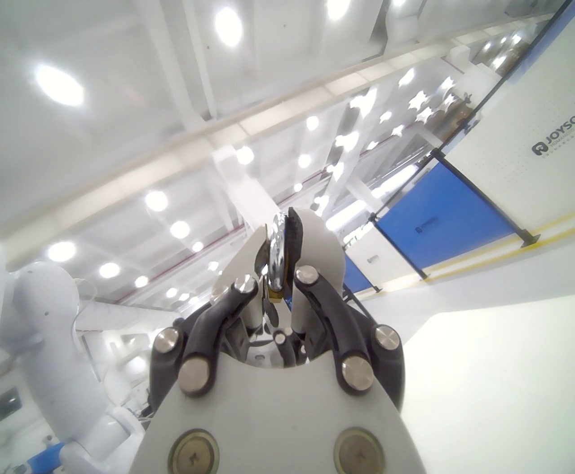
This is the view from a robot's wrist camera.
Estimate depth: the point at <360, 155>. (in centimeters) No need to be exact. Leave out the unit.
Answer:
552
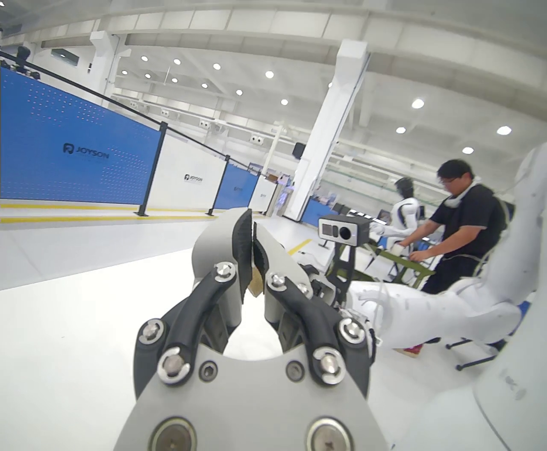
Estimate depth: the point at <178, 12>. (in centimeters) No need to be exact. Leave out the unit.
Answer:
601
